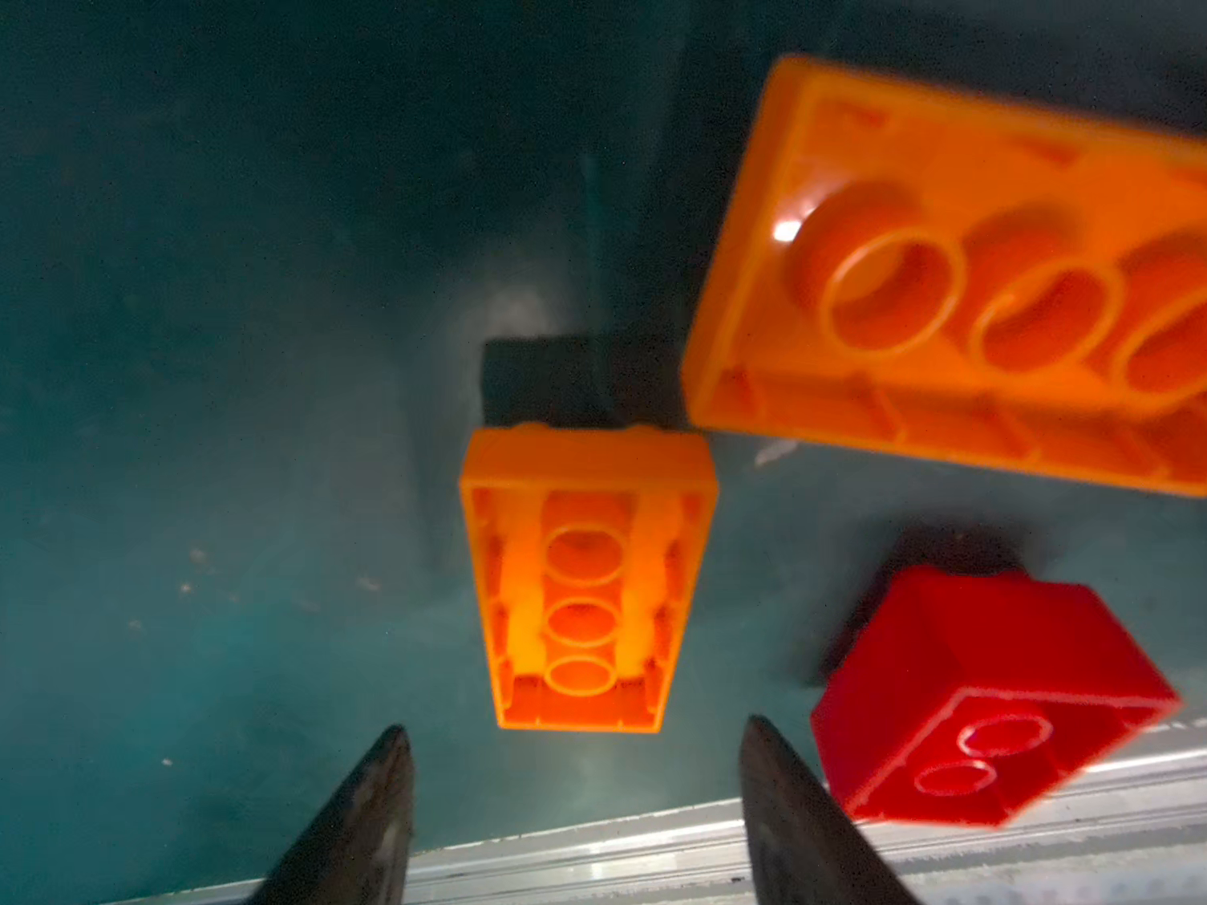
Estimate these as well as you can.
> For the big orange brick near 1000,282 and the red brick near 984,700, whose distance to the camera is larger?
red brick
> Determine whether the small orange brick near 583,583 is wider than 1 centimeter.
yep
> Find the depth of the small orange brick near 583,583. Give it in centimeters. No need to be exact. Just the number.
8
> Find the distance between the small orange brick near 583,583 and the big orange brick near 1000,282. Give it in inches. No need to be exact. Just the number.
2
